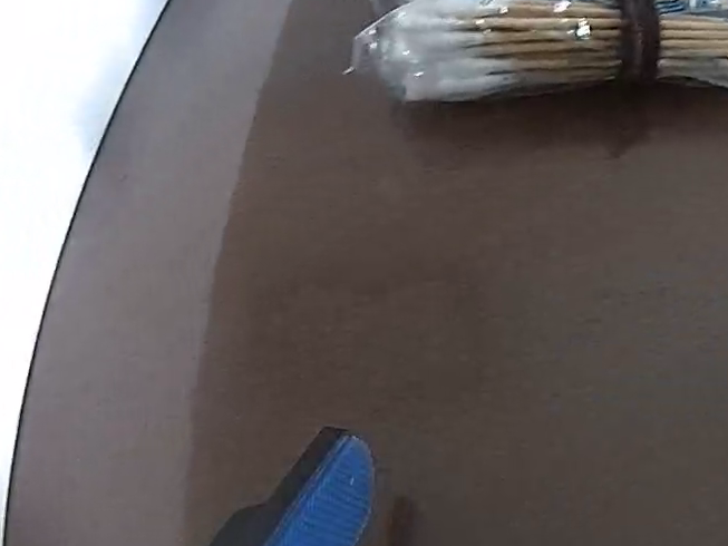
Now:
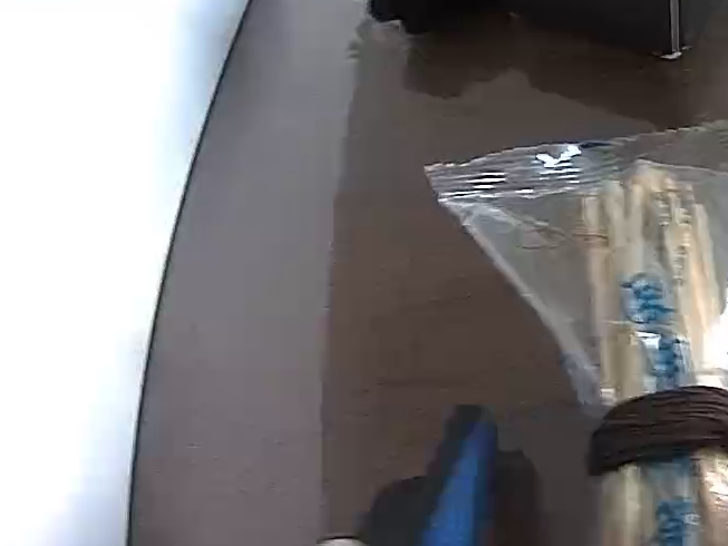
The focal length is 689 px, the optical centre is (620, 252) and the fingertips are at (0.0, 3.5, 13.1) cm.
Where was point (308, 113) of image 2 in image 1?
[248, 28]
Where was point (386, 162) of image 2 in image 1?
[308, 68]
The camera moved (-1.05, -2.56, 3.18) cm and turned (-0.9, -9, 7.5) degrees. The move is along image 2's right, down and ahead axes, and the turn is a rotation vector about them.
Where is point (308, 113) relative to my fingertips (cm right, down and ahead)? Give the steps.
In image 1: (248, 28)
Lens distortion: too large to triangulate
Depth ~ 19.2 cm
Right of the camera ~ -9.5 cm
Down from the camera ~ -4.3 cm
Offset = (right, down, depth) - fingertips = (-9.5, -4.3, 19.2) - (0.0, 3.5, 13.1) = (-9.5, -7.8, 6.1) cm
Would the fingertips close on that exact spot? no
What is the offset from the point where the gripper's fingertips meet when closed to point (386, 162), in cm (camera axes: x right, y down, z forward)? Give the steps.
In image 1: (308, 68)
Lens distortion: too large to triangulate
Depth ~ 17.7 cm
Right of the camera ~ -6.3 cm
Down from the camera ~ -2.4 cm
Offset = (right, down, depth) - fingertips = (-6.3, -2.4, 17.7) - (0.0, 3.5, 13.1) = (-6.3, -5.9, 4.6) cm
Would the fingertips close on that exact spot? no
